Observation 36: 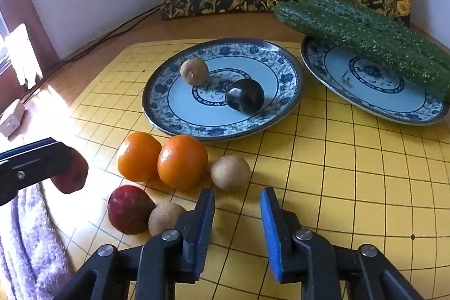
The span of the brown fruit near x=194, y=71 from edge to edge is 0.026 m.
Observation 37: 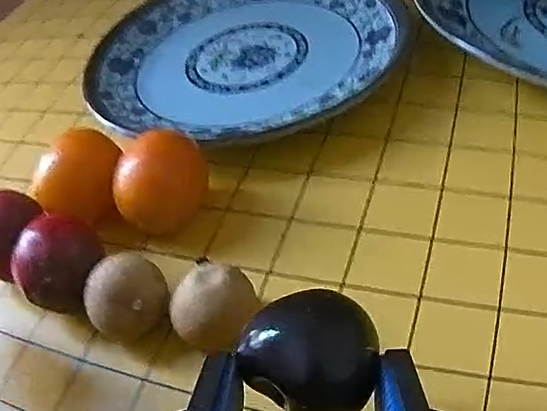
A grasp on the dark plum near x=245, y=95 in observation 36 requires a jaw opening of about 0.029 m.
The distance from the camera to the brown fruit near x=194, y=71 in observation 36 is 0.184 m.
